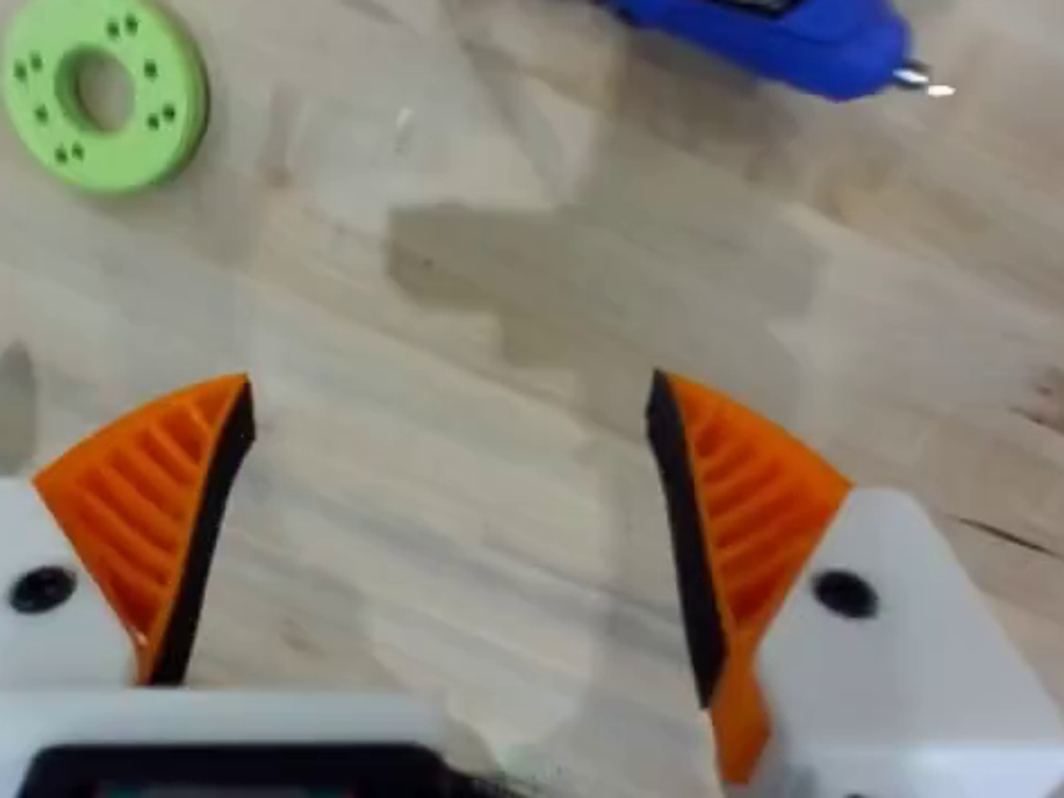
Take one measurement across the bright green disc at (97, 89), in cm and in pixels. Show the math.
Actual size ≈ 9.1 cm
Edges: (3, 89), (206, 89)
Size in pixels = 206 − 3 = 203 px
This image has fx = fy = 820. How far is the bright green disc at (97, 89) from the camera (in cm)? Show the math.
Depth = focal length × actual size ÷ size in pixels = 820 × 9.1 ÷ 203 = 36.8 cm
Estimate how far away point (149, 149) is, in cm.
37.3
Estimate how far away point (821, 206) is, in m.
0.371
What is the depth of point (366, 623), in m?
0.473
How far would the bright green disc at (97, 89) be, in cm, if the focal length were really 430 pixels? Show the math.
Depth = focal length × actual size ÷ size in pixels = 430 × 9.1 ÷ 203 = 19.3 cm
